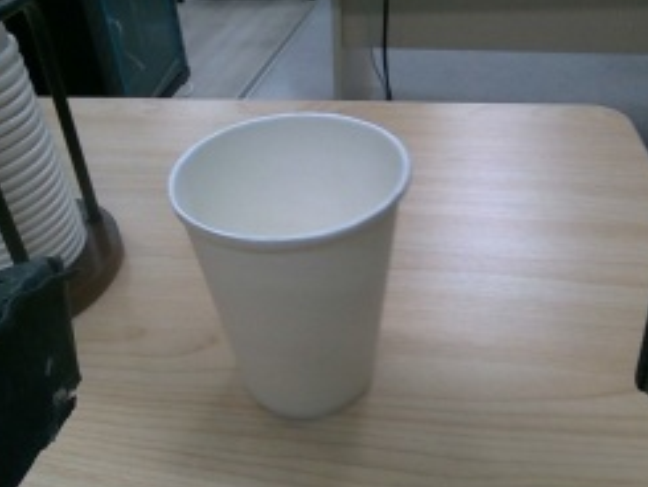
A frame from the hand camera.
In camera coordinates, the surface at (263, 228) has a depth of 21.8 cm.
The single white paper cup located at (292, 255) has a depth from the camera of 15.1 cm.
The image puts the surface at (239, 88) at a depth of 214.7 cm.
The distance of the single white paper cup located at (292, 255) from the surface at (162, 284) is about 14.3 cm.
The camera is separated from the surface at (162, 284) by 27.5 cm.
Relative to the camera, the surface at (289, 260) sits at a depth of 15.2 cm.
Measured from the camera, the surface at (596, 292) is 25.7 cm away.
